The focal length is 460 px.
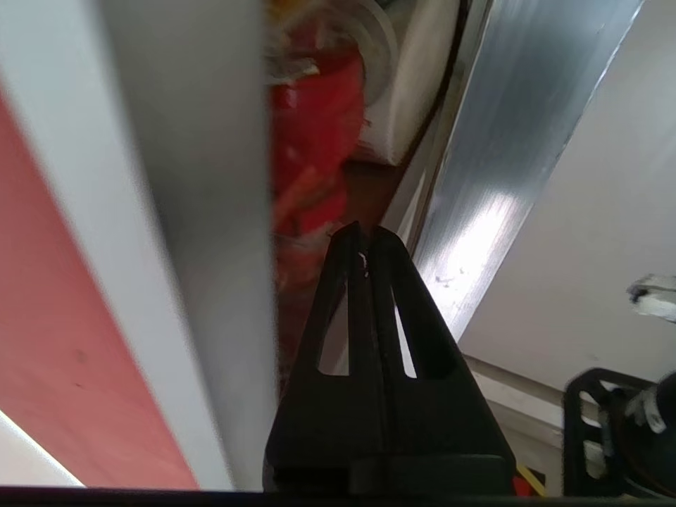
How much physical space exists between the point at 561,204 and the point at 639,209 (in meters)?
0.112

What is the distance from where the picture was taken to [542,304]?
0.949 metres

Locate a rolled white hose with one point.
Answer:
[415, 78]

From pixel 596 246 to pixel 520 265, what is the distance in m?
0.134

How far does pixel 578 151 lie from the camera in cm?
70.7

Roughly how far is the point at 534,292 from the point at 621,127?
1.210 ft

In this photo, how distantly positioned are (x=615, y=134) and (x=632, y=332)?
0.470 meters

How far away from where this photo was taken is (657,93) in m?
0.648

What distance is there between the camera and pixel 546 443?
1299mm

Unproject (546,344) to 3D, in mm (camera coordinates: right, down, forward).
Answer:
(471, 206, 1046)

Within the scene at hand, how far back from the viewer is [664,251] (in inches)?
30.70

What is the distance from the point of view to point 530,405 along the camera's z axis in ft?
4.126

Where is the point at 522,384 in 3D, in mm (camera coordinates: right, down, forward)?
(493, 351, 1232)

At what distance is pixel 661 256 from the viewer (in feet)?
2.585

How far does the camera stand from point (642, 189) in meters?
0.717
